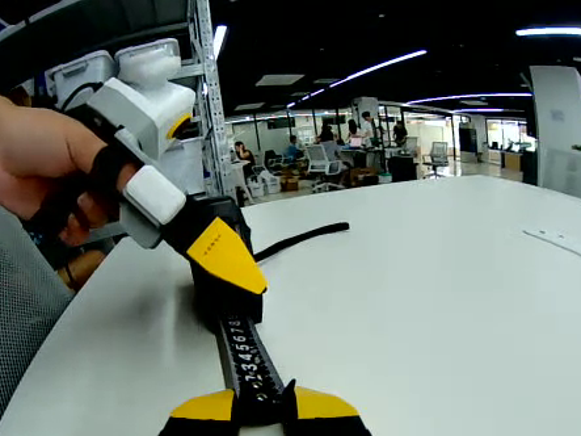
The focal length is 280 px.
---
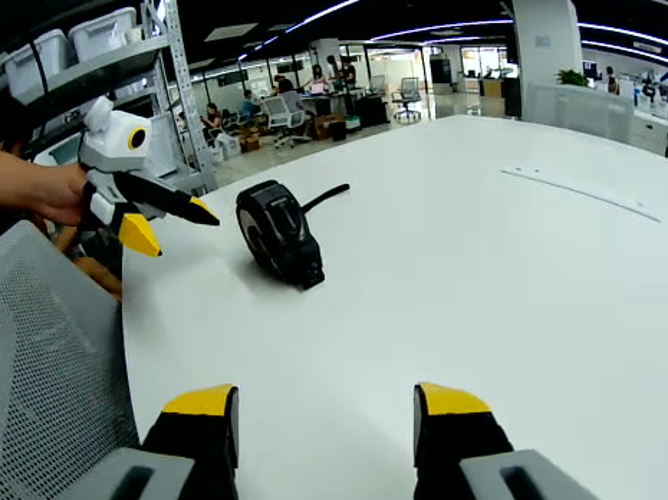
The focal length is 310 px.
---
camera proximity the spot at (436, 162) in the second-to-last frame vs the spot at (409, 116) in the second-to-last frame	the spot at (436, 162) in the second-to-last frame
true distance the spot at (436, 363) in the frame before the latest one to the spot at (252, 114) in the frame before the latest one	20.4 ft
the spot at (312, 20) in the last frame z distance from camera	14.9 ft
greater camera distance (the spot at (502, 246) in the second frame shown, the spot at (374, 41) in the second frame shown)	the spot at (374, 41) in the second frame shown
